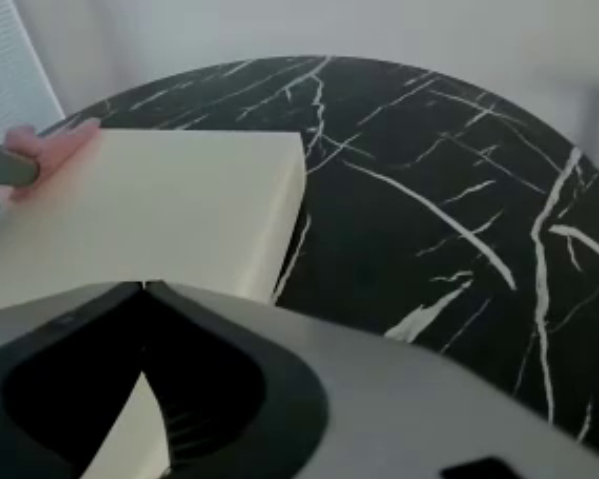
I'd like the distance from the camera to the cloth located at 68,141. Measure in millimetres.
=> 243 millimetres
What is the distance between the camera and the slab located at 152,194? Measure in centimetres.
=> 21.7 centimetres
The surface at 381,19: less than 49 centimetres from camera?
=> Nope
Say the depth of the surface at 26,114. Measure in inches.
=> 31.1 inches
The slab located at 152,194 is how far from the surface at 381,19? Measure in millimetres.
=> 665 millimetres
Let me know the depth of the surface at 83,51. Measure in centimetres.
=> 86.2 centimetres
